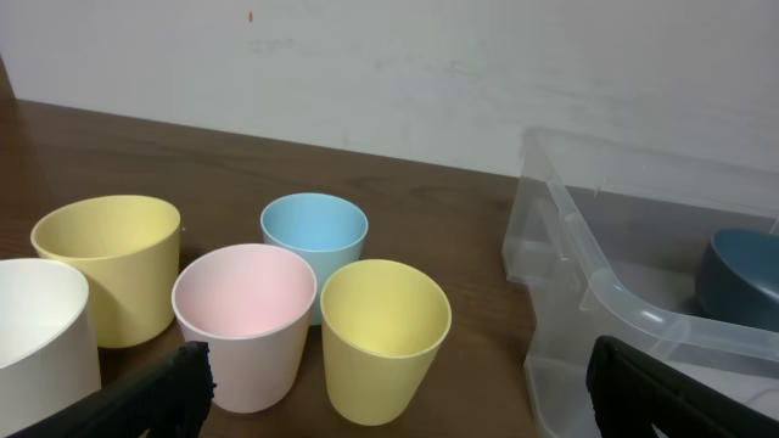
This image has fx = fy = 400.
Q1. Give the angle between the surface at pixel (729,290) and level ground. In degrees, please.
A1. 88°

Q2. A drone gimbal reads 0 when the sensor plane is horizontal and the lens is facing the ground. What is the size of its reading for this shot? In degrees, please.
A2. 57°

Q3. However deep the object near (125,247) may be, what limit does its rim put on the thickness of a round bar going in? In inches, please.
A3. 2.9 inches

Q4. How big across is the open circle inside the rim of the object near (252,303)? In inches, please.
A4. 2.8 inches

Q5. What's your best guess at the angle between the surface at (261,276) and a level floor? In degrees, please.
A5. 81°

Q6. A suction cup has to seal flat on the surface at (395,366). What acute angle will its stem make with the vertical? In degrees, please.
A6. 82°

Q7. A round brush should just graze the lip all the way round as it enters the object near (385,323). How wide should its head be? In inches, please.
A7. 2.8 inches

